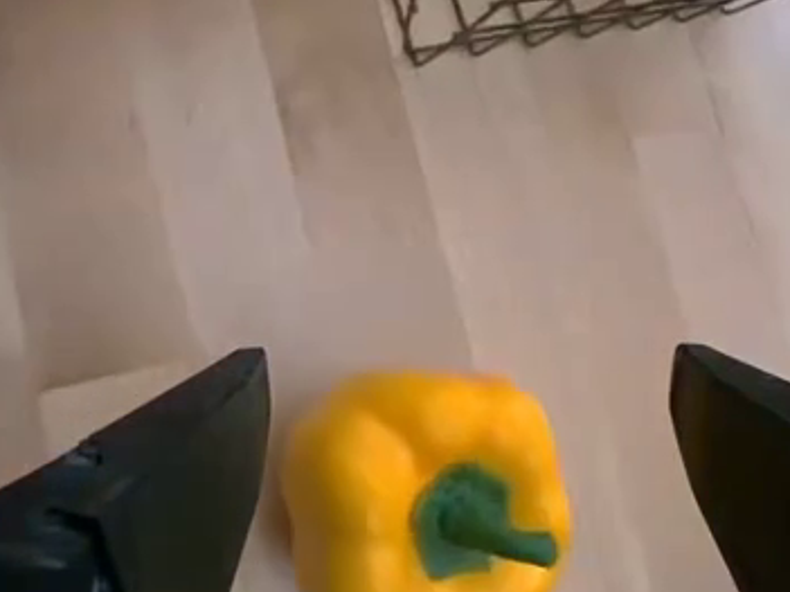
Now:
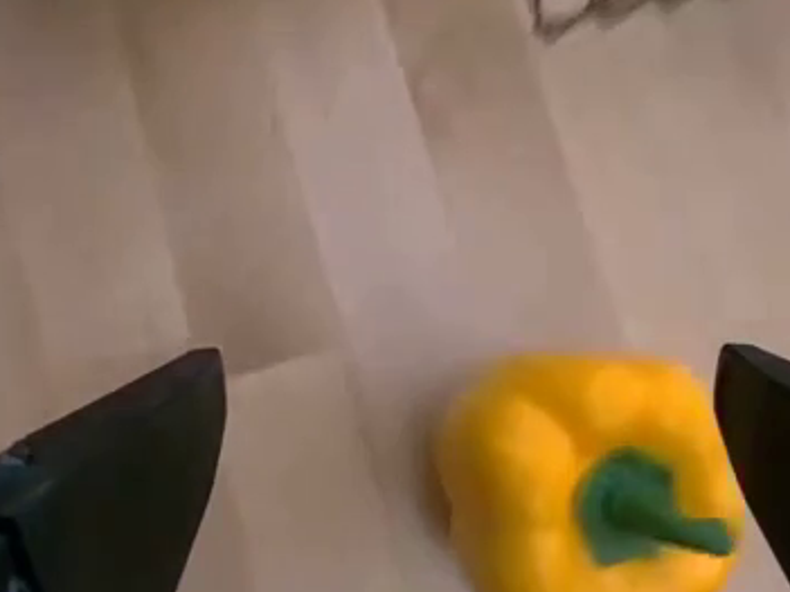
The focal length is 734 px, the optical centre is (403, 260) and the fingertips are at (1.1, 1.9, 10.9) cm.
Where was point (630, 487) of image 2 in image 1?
[466, 502]
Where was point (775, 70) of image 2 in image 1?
[619, 112]
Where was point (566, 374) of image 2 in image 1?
[409, 392]
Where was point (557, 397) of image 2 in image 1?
[399, 414]
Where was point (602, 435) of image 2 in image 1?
[440, 451]
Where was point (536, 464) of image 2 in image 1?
[377, 480]
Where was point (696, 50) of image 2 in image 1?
[551, 87]
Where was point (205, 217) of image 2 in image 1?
[50, 218]
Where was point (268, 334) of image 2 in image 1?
[113, 345]
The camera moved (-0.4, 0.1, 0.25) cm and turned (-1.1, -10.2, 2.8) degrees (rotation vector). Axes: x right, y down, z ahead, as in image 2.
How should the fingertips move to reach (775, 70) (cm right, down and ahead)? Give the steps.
In image 1: (619, 112)
Lens distortion: small, but the point shifts too little to triangulate reliably
Estimated depth ~ 27.8 cm
Right of the camera = (x - centre x) * depth / focal length = (775 - 403) * 27.8 / 734 = 14.1 cm
Down from the camera = (y - centre y) * depth / focal length = (70 - 260) * 27.8 / 734 = -7.2 cm
From the fingertips = (right, down, depth) - fingertips = (14.1, -7.2, 27.8) - (1.1, 1.9, 10.9) = (13.0, -9.1, 16.9) cm
Is that point where the fingertips would close? no
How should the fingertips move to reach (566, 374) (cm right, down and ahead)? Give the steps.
In image 1: (409, 392)
Lens distortion: small
Corrected for the turn = (409, 392) rotated by (1.1, 10.2, -2.8) degrees = (547, 376)
Shift in x = 547 - 566 = -19 px
Pixels from centre = 547 - 403 = 144 px
Depth = (focal length * move right - pixels from centre * move ahead) / shift = (734 * (-0.4) - 144 * 0.25) / (-19) = (-293.6 - 36) / (-19) = -329.6 / (-19) = 17.3 cm
Right of the camera = (x - centre x) * depth / focal length = (566 - 403) * 17.3 / 734 = 3.8 cm
Down from the camera = (y - centre y) * depth / focal length = (374 - 260) * 17.3 / 734 = 2.7 cm
From the fingertips = (right, down, depth) - fingertips = (3.8, 2.7, 17.3) - (1.1, 1.9, 10.9) = (2.7, 0.8, 6.4) cm
Is that point where the fingertips would close? no
